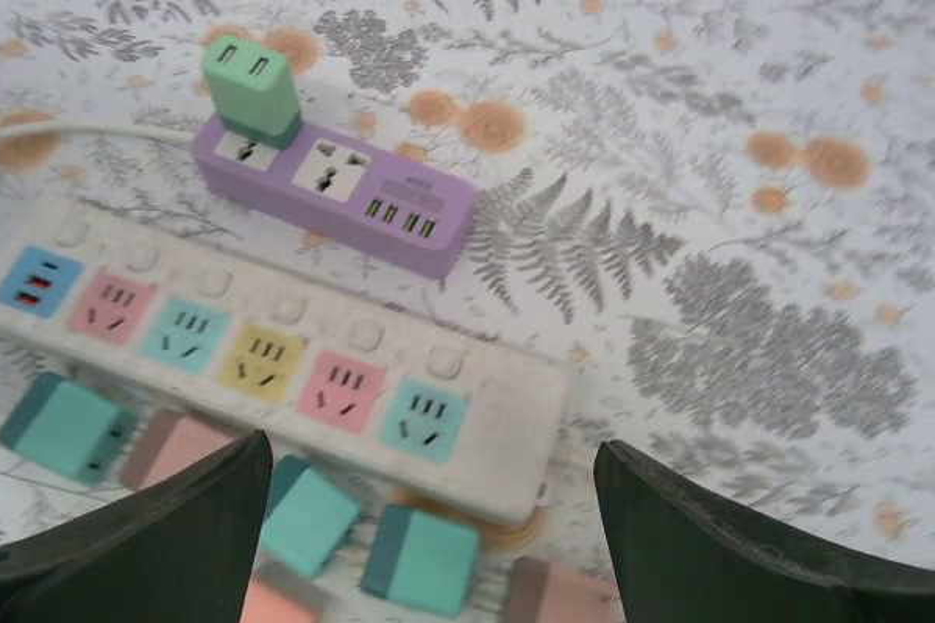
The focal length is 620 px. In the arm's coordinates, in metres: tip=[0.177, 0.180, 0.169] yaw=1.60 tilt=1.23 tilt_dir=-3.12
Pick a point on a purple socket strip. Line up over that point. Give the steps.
Purple socket strip: pixel (366, 188)
Spot straight below the gripper: (433, 521)
Gap right in the picture: about -0.038 m
Gap up in the picture: about 0.176 m
Picture right, in the arm's axes = (cos(yaw), sin(yaw)) = (cos(1.60), sin(1.60)) = (-0.029, 1.000)
Picture up, in the arm's axes = (-sin(yaw), cos(yaw)) = (-1.000, -0.029)
Move = gap right * picture right + gap up * picture up = -0.038 * (-0.029, 1.000) + 0.176 * (-1.000, -0.029) = (-0.175, -0.043) m
Goal = tip + move = (0.177, 0.180) + (-0.175, -0.043) = (0.002, 0.137) m
Distance to move = sqrt((-0.175)^2 + (-0.043)^2) = 0.180 m
Lined up already (within 0.02 m)? 0.180 >= 0.02, so no
